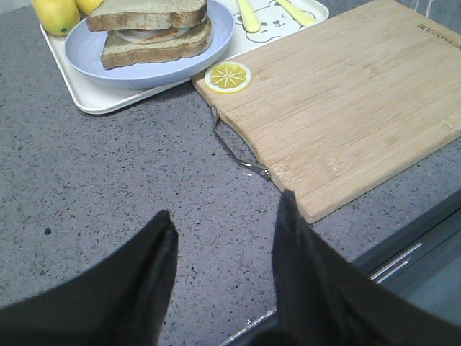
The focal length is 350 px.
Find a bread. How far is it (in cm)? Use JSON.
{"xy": [120, 53], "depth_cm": 45.0}
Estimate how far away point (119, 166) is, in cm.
37.5
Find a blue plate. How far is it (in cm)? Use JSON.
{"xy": [83, 47], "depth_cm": 48.9}
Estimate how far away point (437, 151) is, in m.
0.361
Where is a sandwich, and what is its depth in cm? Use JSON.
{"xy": [149, 30], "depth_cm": 44.8}
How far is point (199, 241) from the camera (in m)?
0.315
